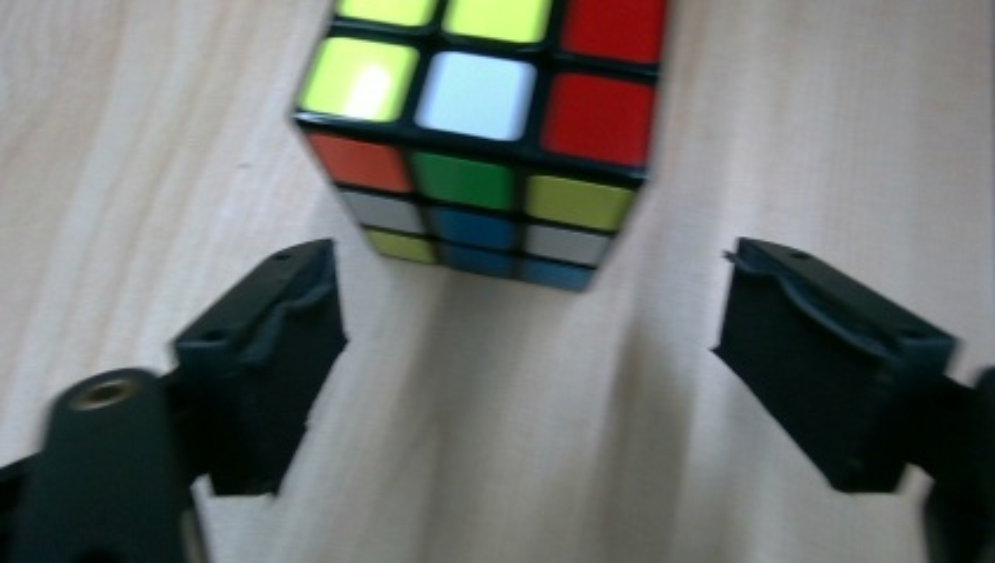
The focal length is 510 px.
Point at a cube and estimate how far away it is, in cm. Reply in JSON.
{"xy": [482, 130], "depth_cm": 7.1}
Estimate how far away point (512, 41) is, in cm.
7.3
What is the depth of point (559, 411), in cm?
11.8
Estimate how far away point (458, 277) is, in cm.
12.9
